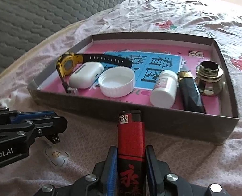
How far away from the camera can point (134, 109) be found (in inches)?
5.28

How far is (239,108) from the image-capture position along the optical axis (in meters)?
0.143

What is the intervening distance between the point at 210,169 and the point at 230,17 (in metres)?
0.644

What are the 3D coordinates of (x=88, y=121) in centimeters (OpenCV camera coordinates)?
(-4.1, 2.9, 17.9)

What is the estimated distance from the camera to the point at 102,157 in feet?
0.464

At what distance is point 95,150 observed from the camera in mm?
149

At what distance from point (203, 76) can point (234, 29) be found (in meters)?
0.392

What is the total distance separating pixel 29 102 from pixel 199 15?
609mm

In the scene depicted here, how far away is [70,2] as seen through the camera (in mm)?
660

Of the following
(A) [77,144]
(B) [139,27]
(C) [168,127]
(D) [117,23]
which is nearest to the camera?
(C) [168,127]

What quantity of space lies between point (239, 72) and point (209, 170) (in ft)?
0.677

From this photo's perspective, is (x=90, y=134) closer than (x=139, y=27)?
Yes

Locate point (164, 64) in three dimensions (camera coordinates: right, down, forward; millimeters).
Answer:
(71, -57, 232)

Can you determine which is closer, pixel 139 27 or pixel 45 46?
pixel 139 27

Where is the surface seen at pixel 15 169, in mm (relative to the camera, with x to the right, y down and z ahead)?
(-146, 91, 139)

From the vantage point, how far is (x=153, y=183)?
6.9 cm

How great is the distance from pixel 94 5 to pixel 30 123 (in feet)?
3.171

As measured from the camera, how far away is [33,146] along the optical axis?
162mm

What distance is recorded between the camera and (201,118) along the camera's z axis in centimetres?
10.9

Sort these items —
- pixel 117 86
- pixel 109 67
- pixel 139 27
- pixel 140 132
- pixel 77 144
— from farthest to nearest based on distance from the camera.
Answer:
pixel 139 27
pixel 109 67
pixel 117 86
pixel 77 144
pixel 140 132

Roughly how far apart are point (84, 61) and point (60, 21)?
1.839 ft

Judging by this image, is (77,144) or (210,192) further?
(77,144)

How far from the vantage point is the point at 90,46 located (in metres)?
0.356
